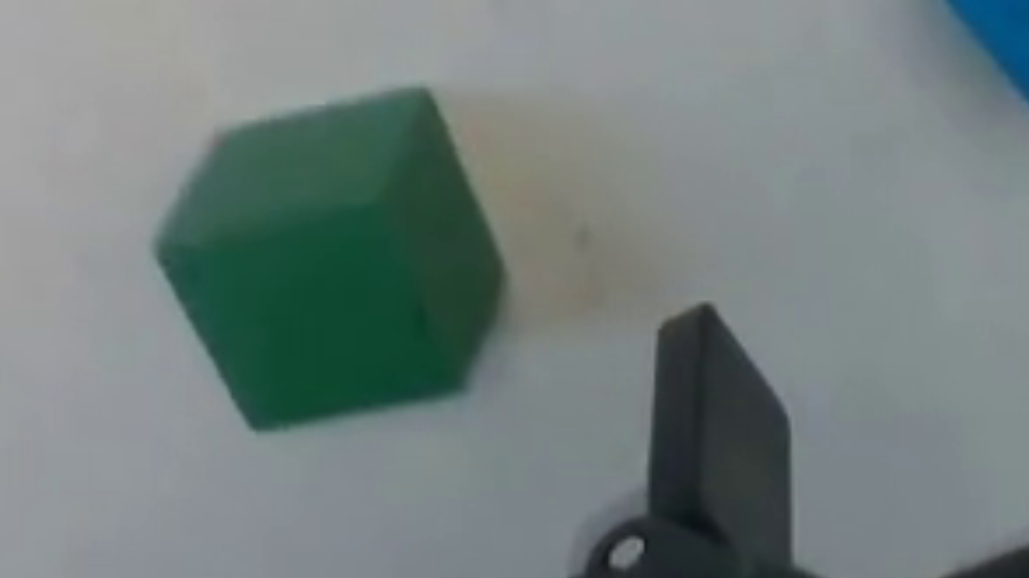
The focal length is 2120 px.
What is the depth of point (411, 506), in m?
0.53
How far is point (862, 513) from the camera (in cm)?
51.3
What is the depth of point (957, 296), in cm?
47.3
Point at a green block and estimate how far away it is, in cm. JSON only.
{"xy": [327, 246], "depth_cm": 42.2}
